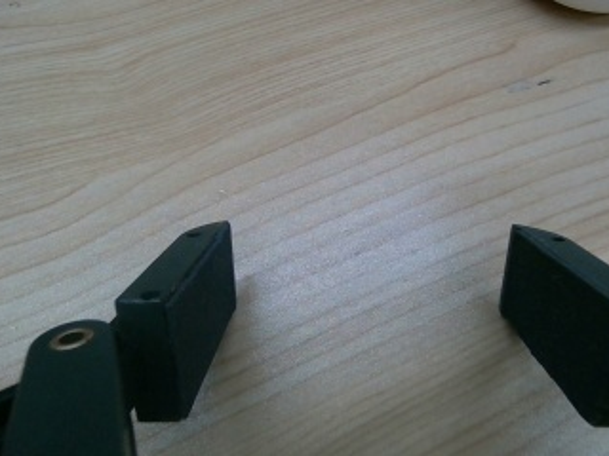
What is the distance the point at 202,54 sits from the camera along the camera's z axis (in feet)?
0.511

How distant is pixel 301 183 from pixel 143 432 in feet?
0.250

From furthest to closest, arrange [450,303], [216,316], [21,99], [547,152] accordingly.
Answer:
[21,99]
[547,152]
[450,303]
[216,316]

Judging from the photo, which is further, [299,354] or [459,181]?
[459,181]

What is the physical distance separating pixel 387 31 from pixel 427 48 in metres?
0.017

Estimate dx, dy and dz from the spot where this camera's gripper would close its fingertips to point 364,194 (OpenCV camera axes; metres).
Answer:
(0.001, -0.018, 0.010)

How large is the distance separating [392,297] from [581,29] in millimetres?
136

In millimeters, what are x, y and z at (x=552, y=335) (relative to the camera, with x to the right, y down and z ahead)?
(45, 19, 71)

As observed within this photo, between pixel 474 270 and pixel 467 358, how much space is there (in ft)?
0.078

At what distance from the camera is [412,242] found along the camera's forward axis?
0.376 ft

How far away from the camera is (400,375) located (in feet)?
0.321

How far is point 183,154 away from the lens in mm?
133

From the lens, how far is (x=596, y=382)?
62mm

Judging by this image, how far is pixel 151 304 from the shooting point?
0.214 feet

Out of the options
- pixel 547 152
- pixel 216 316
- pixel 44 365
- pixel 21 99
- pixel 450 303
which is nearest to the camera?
pixel 44 365

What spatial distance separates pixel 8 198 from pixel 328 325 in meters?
0.103

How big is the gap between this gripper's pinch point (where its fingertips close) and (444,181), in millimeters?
36

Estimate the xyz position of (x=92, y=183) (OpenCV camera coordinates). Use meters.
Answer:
(-0.064, -0.014, 0.129)

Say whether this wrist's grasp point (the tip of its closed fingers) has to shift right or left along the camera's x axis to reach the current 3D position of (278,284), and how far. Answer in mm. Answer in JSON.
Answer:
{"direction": "left", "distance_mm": 23}

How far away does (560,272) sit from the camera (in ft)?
0.225

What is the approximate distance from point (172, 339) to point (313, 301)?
47mm

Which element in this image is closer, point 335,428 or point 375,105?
point 335,428

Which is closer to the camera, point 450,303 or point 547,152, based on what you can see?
point 450,303

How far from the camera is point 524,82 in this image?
0.466 feet

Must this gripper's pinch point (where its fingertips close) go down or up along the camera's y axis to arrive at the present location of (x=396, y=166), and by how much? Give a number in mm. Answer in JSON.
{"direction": "up", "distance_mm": 27}

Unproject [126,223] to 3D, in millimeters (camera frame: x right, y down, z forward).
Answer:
(-51, -1, 122)

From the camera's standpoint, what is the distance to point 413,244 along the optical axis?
0.375 ft
